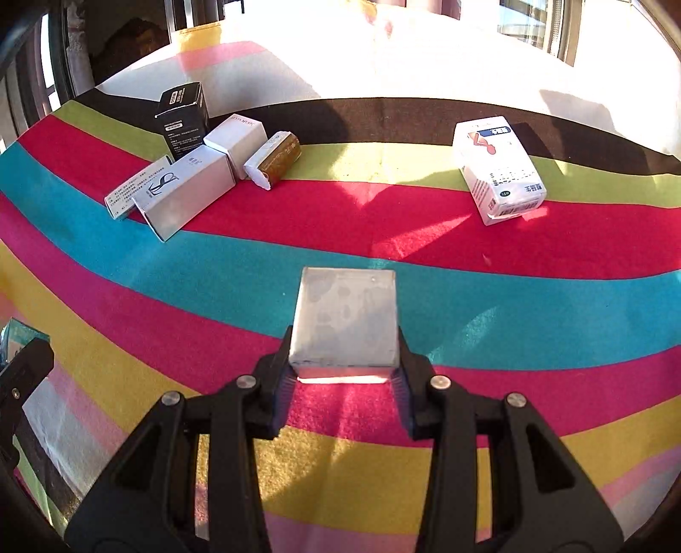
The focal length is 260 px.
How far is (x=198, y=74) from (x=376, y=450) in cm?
31.6

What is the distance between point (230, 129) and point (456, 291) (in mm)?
215

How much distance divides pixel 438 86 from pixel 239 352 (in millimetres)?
226

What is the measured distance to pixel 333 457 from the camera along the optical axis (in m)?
0.088

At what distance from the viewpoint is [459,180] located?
18.4 centimetres

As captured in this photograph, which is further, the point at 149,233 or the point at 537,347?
the point at 149,233

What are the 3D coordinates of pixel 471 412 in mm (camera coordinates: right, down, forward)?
(37, 42, 61)

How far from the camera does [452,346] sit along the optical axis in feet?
0.389

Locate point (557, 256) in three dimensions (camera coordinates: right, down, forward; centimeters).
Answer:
(15.7, -0.8, 14.5)

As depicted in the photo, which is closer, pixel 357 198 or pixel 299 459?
pixel 299 459

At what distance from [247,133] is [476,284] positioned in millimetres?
205

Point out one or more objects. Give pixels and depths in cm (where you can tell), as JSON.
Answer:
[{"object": "white printed paperboard packet", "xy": [498, 167]}, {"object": "plain grey-white cardboard box", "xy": [347, 316], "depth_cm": 10.1}, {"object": "black cardboard carton", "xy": [183, 116]}]

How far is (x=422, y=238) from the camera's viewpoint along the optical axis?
0.161 m

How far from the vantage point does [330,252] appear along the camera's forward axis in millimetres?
157

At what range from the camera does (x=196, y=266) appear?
0.499 feet

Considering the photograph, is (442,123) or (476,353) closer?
(476,353)

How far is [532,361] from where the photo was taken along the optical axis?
108 millimetres

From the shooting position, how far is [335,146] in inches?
8.30
